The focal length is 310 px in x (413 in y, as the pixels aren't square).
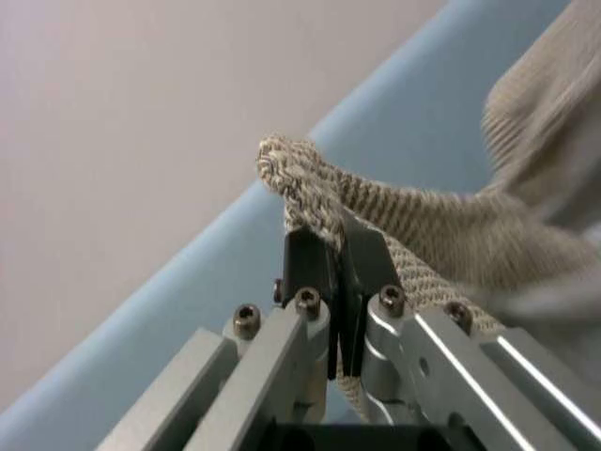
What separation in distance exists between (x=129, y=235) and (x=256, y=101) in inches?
13.80

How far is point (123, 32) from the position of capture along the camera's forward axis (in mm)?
622

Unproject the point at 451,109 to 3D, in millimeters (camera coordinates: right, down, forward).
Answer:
(278, -160, 544)

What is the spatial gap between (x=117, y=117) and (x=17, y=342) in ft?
1.38

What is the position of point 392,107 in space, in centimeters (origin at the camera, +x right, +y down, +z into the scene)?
(17.0, -16.2, 54.3)

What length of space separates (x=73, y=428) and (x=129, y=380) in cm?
12.0

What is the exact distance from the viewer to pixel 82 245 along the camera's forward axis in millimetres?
646

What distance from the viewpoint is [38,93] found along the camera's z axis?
24.25 inches

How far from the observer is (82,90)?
623mm

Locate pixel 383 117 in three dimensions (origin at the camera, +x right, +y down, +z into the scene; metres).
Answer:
(0.155, -0.148, 0.543)

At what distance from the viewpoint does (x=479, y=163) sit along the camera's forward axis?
1.799ft

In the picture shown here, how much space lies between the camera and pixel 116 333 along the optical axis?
0.55 meters

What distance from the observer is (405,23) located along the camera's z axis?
67.3cm

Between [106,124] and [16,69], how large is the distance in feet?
0.60

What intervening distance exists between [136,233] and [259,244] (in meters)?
0.30

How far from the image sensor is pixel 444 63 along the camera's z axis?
0.54 metres

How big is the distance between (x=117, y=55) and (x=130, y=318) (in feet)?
1.32

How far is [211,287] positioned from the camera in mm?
543
